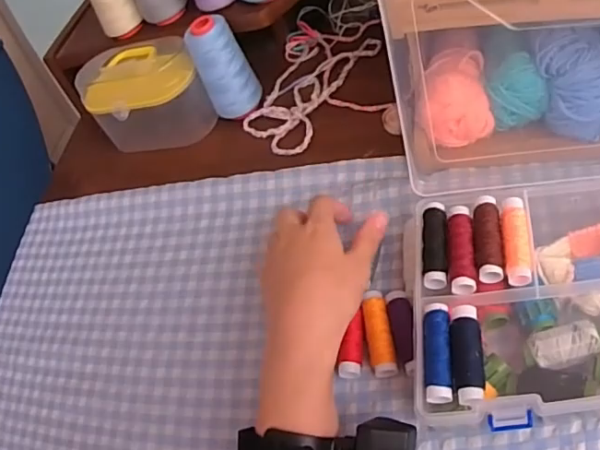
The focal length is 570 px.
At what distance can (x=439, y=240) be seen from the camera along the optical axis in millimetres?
371

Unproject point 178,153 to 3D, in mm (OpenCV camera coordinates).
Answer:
(-129, -70, 578)

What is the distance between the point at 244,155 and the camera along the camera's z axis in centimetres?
54.5

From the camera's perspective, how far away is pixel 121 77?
55.6cm

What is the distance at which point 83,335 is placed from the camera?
492 millimetres

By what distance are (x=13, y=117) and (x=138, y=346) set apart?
966 millimetres

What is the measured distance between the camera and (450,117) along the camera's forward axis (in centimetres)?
40.9

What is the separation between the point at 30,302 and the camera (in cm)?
54.0

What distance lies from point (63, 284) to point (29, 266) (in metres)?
0.07

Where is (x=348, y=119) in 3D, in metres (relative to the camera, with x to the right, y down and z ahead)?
(0.044, -0.098, 0.528)

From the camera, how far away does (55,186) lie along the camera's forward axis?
2.107 ft

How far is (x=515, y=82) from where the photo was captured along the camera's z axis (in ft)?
1.29

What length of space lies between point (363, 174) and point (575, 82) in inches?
7.54

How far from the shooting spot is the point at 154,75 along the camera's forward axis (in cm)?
54.1

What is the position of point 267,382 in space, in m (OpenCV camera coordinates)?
(-0.023, 0.092, 0.328)
